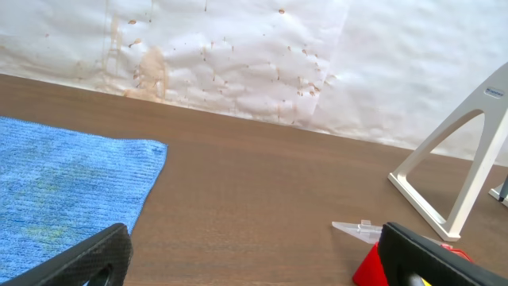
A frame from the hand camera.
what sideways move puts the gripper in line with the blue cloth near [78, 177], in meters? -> left 0.231 m
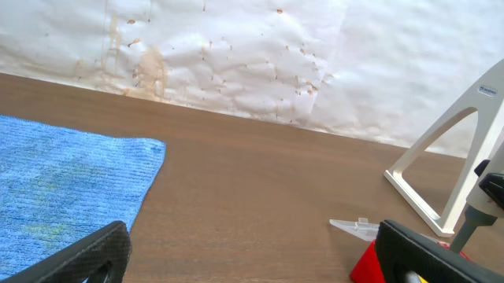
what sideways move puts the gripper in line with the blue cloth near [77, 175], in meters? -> left 0.231 m
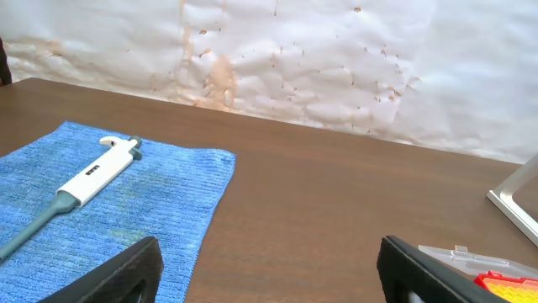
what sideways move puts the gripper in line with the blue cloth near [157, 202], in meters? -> left 0.143 m
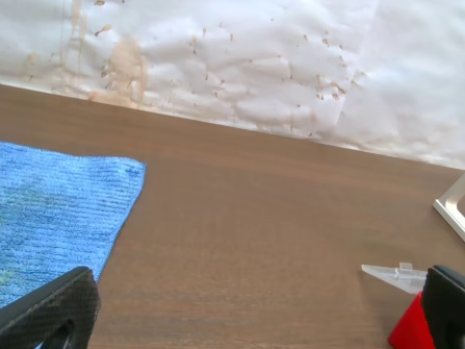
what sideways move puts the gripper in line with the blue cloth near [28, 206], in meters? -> left 0.231 m
